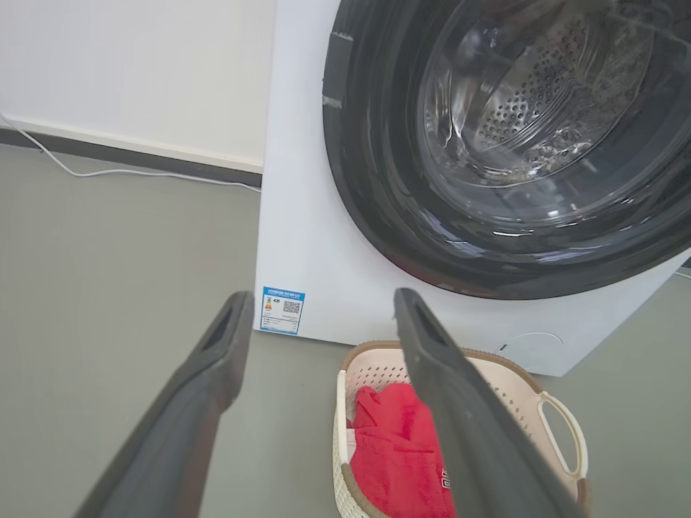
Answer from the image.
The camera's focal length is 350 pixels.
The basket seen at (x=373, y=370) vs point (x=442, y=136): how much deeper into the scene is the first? The basket seen at (x=373, y=370) is 8.6 centimetres farther back.
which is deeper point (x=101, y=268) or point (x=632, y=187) It's point (x=101, y=268).
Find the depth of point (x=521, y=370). Depth: 50.0 centimetres.
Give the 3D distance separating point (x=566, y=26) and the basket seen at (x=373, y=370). ~44.9 centimetres
